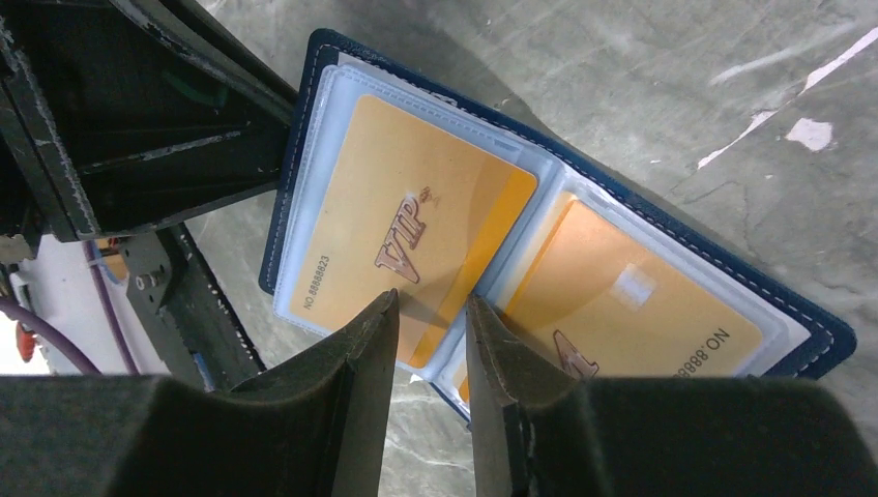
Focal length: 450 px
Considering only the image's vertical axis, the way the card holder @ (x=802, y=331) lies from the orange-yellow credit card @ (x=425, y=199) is down.
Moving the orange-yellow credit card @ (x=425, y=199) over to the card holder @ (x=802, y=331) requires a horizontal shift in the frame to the right.
